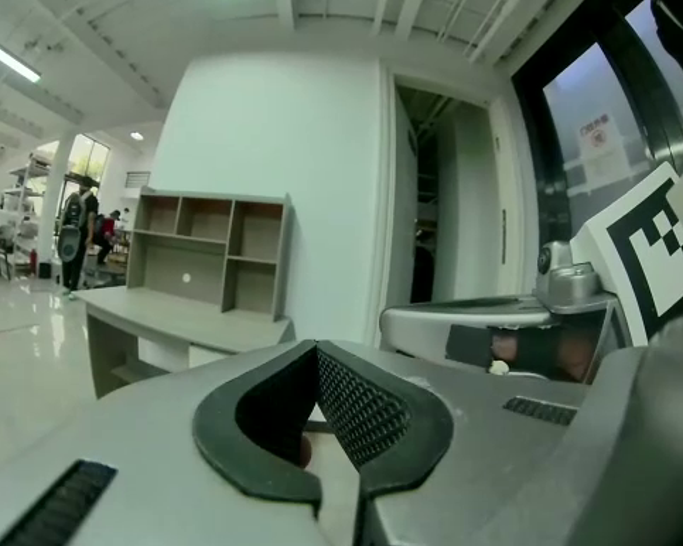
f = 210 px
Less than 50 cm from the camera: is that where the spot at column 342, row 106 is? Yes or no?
no
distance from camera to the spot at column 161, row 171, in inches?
Maybe 36.0 in.
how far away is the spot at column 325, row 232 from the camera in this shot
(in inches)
Roughly 41.3 in.
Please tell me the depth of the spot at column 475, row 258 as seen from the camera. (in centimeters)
Depth: 184.9 cm.
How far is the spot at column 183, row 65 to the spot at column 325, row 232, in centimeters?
241.6 cm or so.
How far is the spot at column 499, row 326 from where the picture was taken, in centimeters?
9.8 cm or so.
